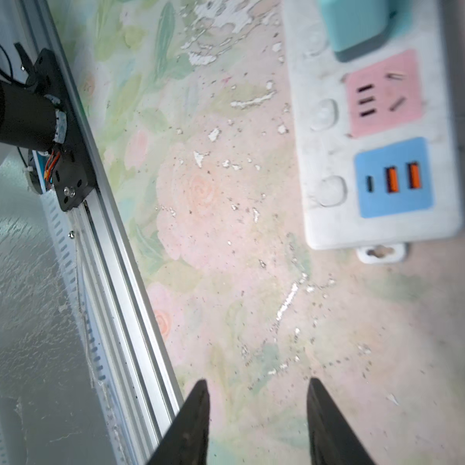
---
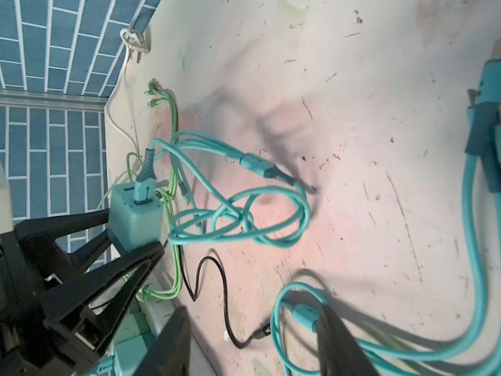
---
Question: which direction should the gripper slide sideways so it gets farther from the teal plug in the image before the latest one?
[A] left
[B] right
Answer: [A] left

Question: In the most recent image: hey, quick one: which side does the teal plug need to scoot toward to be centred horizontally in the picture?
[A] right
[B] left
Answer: [A] right

